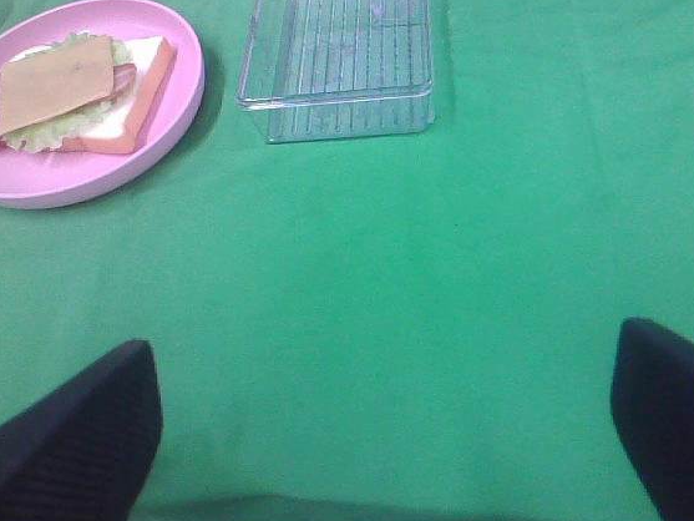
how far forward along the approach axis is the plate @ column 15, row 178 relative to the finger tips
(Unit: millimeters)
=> 330
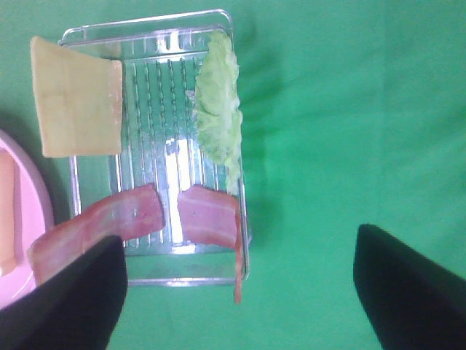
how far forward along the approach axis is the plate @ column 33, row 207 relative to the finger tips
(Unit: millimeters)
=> 201
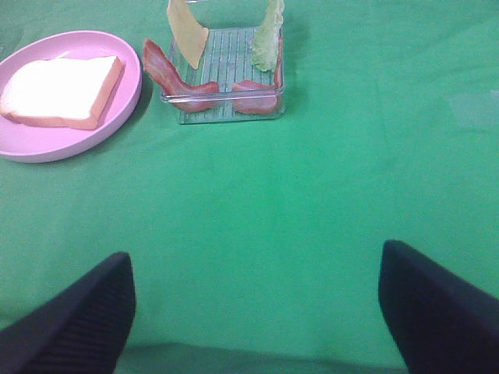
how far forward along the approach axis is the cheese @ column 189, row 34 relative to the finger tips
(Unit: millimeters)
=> 425
